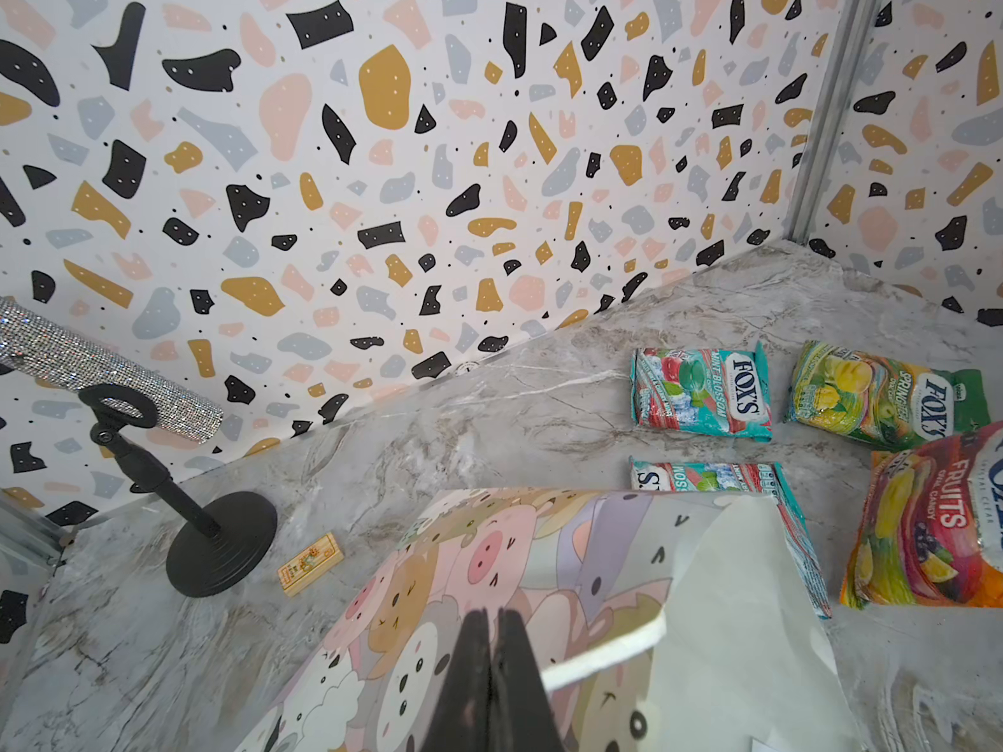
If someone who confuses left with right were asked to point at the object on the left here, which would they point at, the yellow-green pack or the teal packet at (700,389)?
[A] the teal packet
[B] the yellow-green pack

[B] the yellow-green pack

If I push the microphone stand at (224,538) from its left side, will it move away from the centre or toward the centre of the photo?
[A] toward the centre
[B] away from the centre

[A] toward the centre

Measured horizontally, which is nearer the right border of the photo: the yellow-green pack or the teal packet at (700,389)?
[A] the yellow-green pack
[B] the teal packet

[A] the yellow-green pack

